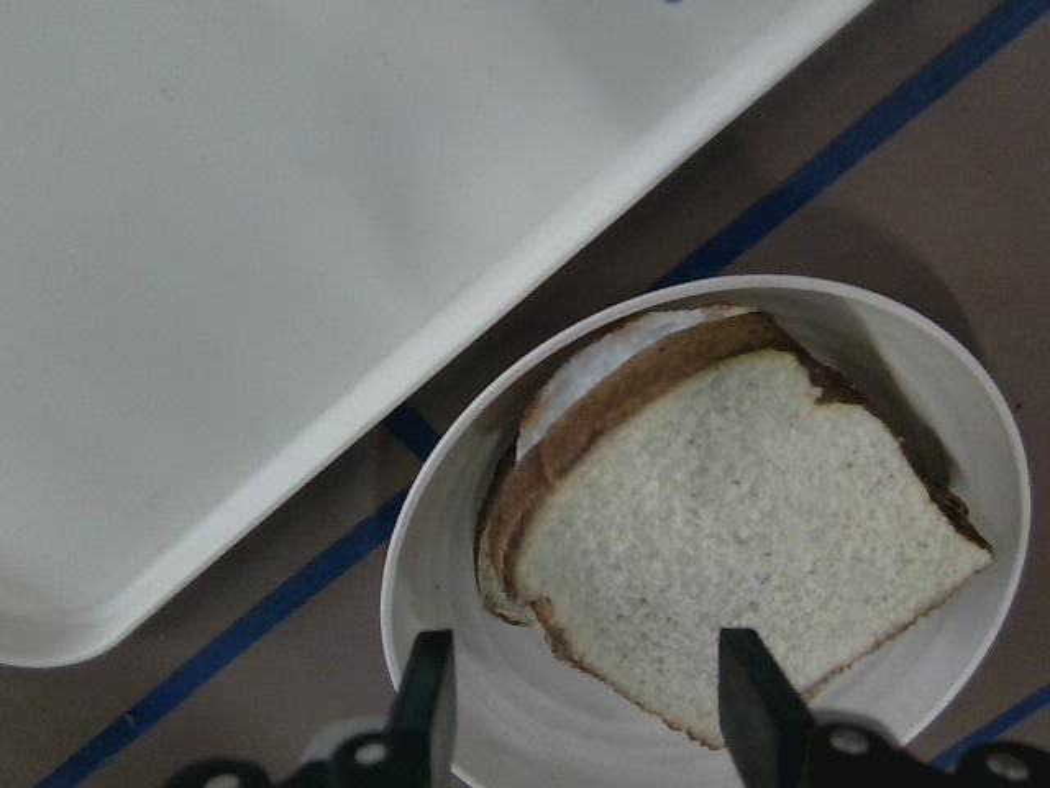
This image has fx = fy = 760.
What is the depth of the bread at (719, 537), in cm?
20.0
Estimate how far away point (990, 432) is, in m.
0.22
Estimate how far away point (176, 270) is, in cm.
19.6
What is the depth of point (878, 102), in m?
0.20
